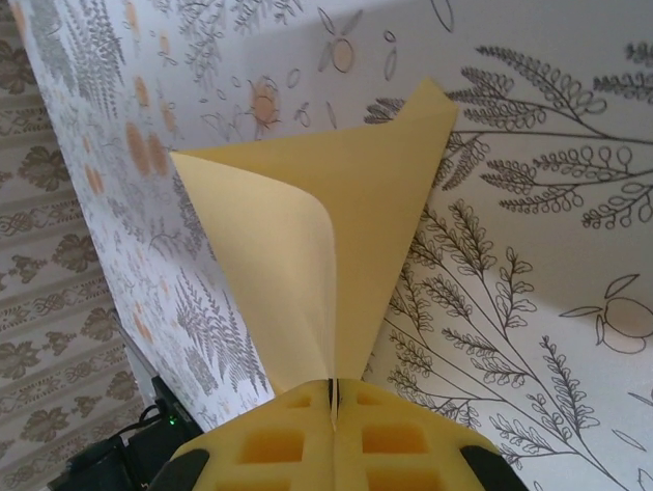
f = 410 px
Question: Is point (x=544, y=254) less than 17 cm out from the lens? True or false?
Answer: true

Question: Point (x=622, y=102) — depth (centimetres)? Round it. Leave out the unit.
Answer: 7

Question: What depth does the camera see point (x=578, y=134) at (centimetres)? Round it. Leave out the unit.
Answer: 8

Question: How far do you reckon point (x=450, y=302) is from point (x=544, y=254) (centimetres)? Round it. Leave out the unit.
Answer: 3

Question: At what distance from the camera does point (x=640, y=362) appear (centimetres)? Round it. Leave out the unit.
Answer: 9

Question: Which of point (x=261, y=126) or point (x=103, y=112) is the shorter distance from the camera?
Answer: point (x=261, y=126)

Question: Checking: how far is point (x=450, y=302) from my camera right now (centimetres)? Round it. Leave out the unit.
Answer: 12

